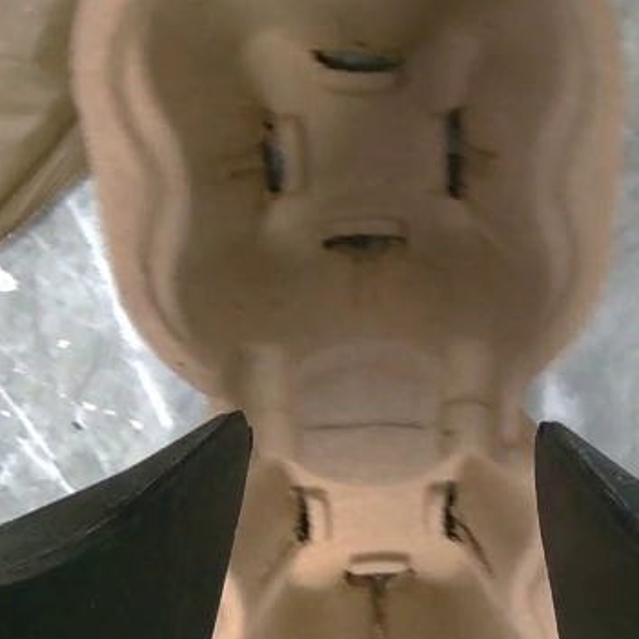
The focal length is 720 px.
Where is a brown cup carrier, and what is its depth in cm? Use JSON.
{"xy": [354, 110], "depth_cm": 17.8}
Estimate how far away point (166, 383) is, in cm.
23.1
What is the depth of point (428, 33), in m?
0.162
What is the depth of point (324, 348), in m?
0.166
